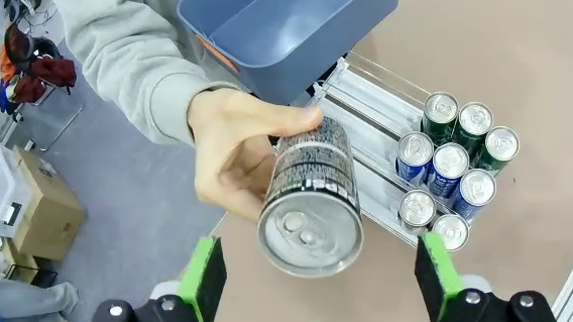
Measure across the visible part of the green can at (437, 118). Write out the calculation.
Physical size: about 4.9 cm
Opposite edges: (422, 116), (455, 121)
Size in pixels = sqrt((455 - 422)^2 + (121 - 116)^2) = 33 px
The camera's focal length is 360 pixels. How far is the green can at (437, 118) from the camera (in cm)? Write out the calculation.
Depth = focal length * physical size / size in pixels = 360 * 4.9 / 33 = 53.5 cm
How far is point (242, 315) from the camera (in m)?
0.589
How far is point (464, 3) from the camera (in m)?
0.742
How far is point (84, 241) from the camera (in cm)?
168.6
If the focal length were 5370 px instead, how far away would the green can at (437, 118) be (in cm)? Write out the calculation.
Depth = focal length * physical size / size in pixels = 5370 * 4.9 / 33 = 797.4 cm
